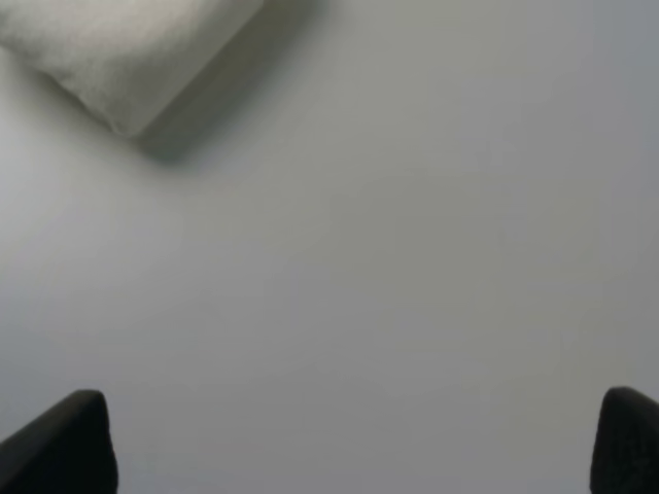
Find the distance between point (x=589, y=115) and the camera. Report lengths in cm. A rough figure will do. Around 43 cm.
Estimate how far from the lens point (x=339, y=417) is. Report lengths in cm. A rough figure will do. Around 36 cm.
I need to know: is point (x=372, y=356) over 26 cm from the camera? Yes.
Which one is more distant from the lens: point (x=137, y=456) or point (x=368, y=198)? Point (x=368, y=198).
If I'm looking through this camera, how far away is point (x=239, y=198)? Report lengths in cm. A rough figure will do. Around 40 cm.
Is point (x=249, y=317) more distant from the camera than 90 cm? No.
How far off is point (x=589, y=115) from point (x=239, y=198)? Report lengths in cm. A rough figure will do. Around 24 cm.
